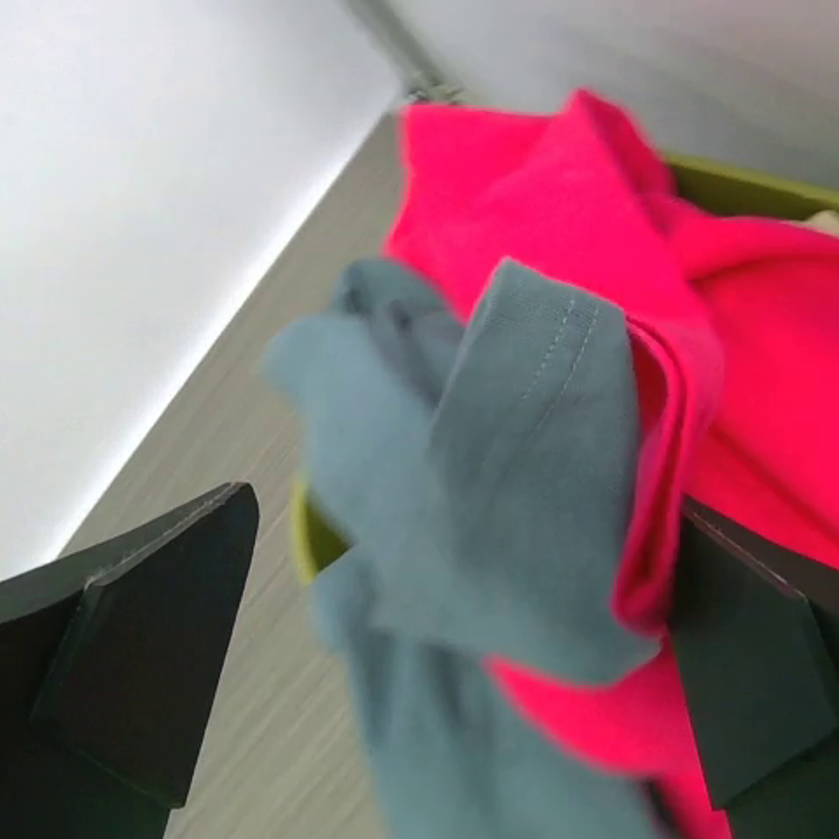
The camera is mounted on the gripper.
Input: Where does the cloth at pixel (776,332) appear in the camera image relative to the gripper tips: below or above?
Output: above
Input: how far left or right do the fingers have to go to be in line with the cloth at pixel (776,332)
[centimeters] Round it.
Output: right 10 cm
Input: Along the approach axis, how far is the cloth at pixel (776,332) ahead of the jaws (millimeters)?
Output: 79 mm
